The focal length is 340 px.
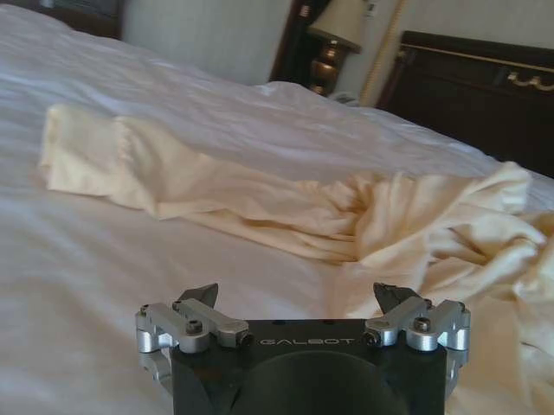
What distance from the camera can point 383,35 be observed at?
250.1 centimetres

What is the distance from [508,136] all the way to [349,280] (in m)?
1.761

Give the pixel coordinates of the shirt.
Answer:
(286,212)

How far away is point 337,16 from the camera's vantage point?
242.9 cm

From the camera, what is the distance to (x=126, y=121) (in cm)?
32.1

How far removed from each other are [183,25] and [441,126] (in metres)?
2.375

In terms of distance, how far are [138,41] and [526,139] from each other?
294.9 cm

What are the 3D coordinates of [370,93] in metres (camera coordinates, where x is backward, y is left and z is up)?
(-2.548, -0.690, 0.889)

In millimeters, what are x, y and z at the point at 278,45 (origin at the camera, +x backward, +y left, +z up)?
(-3461, 5, 1703)

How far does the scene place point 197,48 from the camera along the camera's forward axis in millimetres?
3141

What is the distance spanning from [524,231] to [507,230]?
1.5cm

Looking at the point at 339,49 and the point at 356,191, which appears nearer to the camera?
the point at 356,191

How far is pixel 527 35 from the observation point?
168.6 cm

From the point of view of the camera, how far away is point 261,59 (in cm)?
346.1

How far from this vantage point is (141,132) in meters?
0.331

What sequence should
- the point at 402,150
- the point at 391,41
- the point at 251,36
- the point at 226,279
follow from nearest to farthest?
the point at 226,279, the point at 402,150, the point at 391,41, the point at 251,36

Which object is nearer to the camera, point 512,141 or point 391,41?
point 512,141

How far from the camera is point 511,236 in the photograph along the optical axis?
0.351 meters
